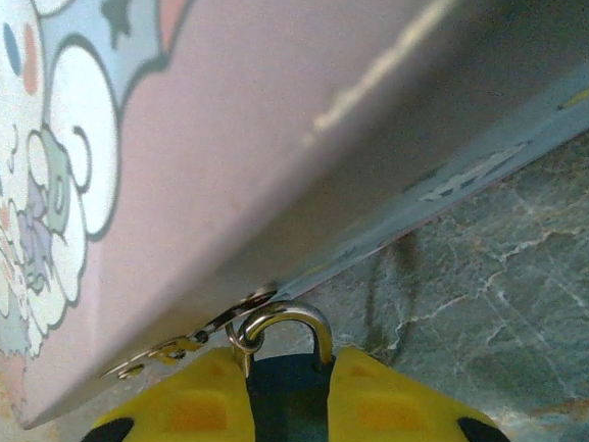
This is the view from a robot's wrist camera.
**Question:** Which sits in front relative to the camera, the spot at pixel (457,285) or the spot at pixel (304,429)?
**Answer:** the spot at pixel (304,429)

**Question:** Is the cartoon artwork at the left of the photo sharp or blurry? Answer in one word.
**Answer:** Sharp

**Question:** Camera-to-padlock at pixel (286,415) range? Answer in cm.
**Answer:** 6.4 cm

**Question:** Between the spot at pixel (455,433) and the spot at pixel (304,429), how far is it? Answer in cm.
**Answer:** 2.3 cm

**Question:** Need depth of the spot at pixel (455,433) from the camera. Answer in cm.
**Answer:** 6.0 cm

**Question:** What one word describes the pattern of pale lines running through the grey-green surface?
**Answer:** Veined

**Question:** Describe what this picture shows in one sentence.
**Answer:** Yellow gripper fingers hold a dark padlock whose metal shackle is at the clasp of a pastel cartoon-decorated box, on a grey-green stone-look surface.

